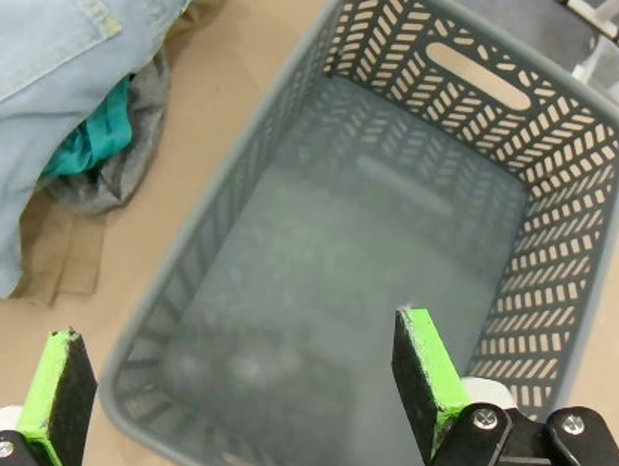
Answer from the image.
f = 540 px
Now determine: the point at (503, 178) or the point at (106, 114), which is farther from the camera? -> the point at (503, 178)
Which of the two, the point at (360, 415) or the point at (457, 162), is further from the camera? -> the point at (457, 162)
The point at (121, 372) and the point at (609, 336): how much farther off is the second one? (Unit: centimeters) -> 17.5 cm
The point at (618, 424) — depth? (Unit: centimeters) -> 40.0 cm
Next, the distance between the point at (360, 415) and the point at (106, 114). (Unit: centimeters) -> 26.6 cm
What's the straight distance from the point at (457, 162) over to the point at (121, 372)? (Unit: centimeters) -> 30.2 cm
